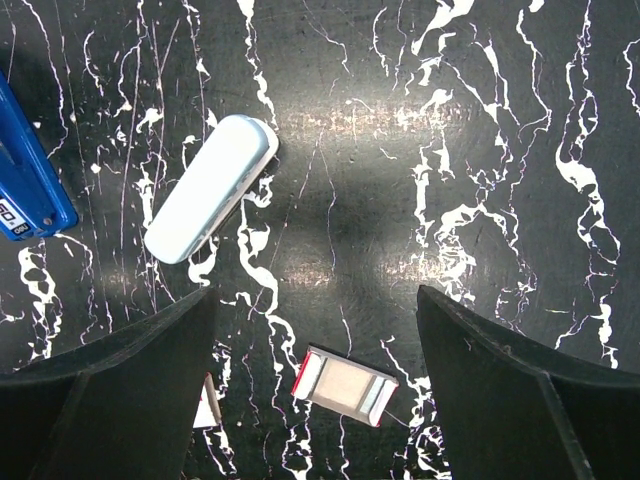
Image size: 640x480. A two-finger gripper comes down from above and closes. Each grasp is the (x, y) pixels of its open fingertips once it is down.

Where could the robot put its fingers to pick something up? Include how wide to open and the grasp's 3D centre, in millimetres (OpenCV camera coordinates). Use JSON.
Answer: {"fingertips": [[183, 164], [245, 216]], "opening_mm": 51, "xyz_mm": [-68, -34, 252]}

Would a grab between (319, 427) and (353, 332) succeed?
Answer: Yes

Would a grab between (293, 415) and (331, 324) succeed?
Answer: Yes

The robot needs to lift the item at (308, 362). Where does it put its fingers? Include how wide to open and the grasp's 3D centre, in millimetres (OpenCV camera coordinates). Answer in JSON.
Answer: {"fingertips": [[328, 418], [360, 349]], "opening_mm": 62, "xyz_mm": [17, 104, 291]}

